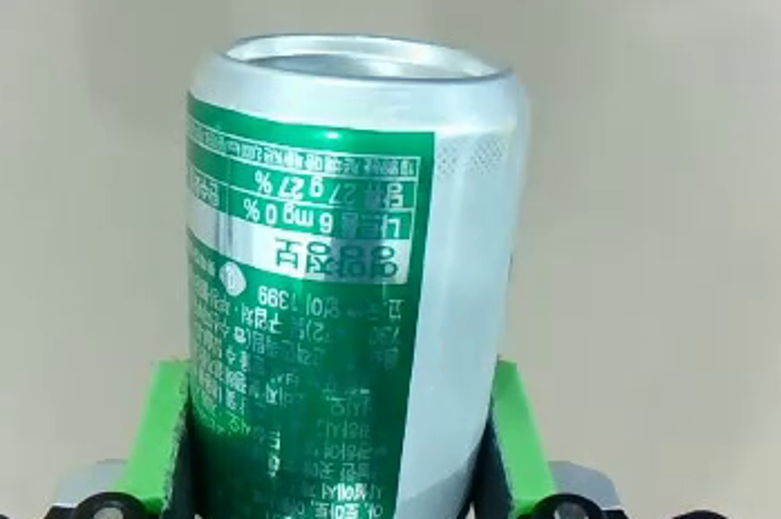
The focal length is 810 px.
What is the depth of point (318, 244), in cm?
10.3
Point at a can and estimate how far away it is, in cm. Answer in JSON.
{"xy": [354, 159], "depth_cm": 10.0}
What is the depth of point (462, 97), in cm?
10.2
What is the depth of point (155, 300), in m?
0.300
